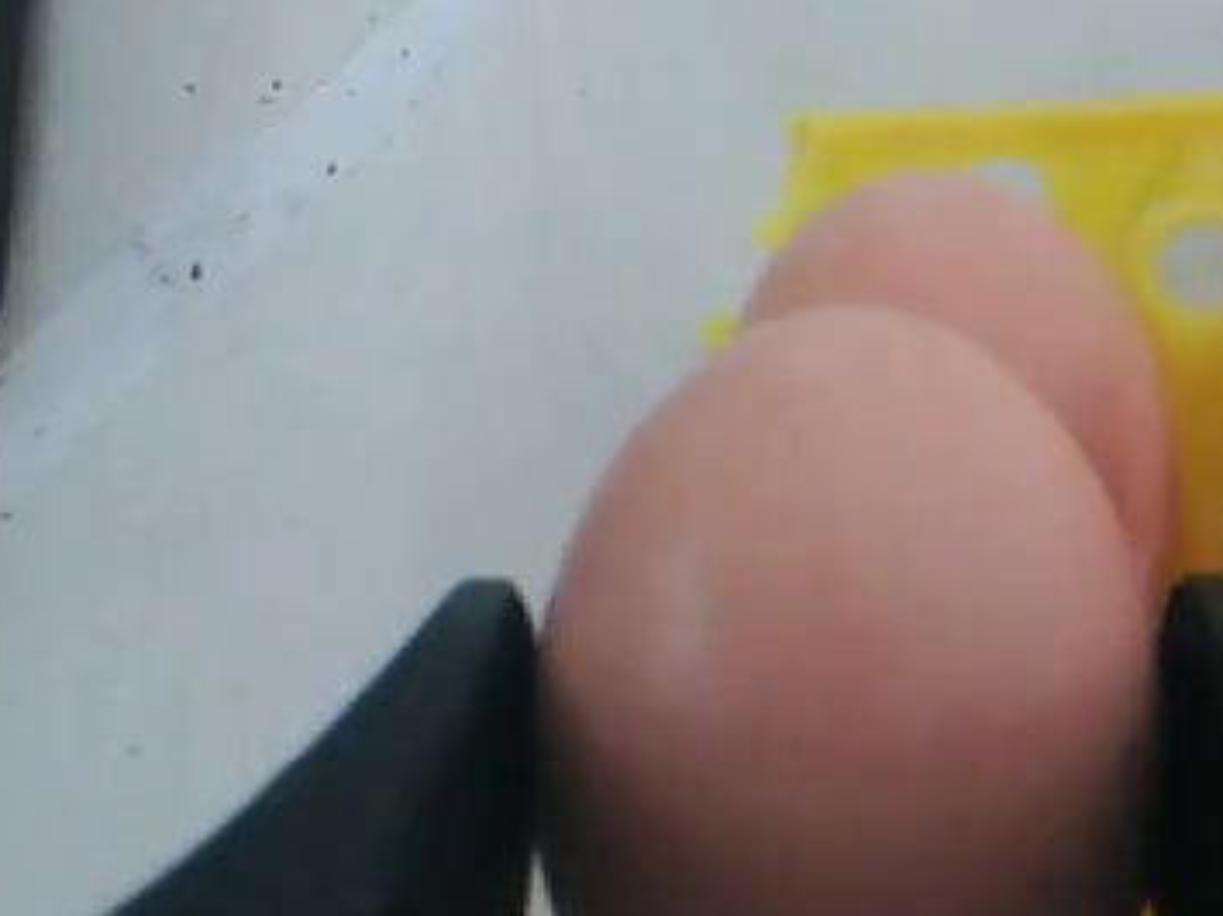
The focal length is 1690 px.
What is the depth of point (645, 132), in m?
0.243
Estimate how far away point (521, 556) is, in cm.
21.6
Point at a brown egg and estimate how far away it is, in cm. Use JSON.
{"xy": [849, 673], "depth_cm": 9.7}
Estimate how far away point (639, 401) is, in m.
0.223
